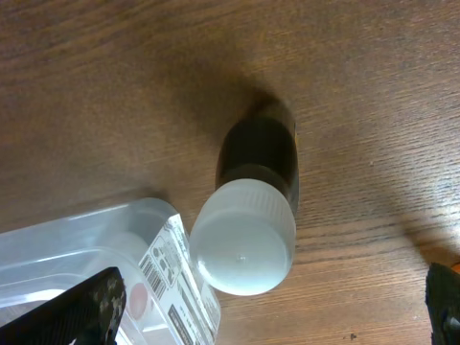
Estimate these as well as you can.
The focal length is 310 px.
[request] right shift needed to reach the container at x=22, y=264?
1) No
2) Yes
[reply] 1
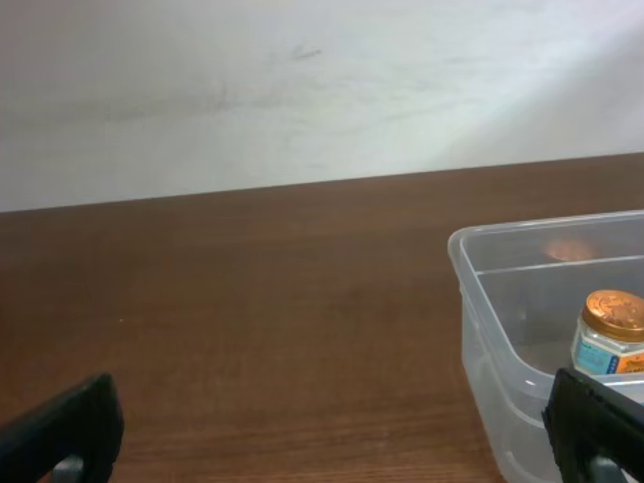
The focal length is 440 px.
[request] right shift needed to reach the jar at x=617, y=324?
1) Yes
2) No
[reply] 1
